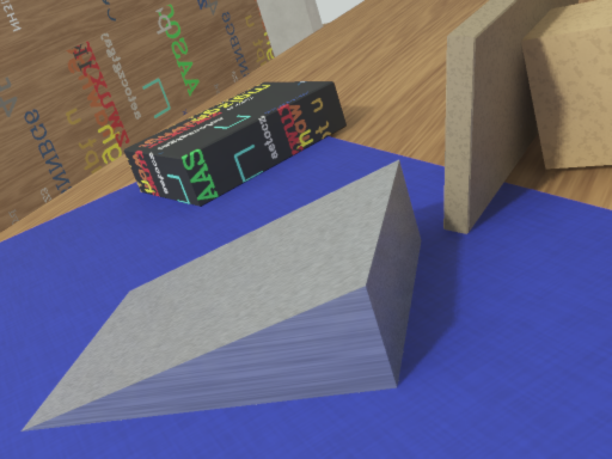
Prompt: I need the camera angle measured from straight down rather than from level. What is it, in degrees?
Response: 67

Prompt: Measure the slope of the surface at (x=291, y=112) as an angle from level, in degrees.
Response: 90

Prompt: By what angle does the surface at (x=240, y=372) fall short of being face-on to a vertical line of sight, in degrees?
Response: 90

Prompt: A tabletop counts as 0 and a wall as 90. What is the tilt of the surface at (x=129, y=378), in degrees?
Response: 14

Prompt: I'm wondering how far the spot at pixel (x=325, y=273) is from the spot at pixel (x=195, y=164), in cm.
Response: 17.8

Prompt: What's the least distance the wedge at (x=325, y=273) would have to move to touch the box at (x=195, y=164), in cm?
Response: 7.8

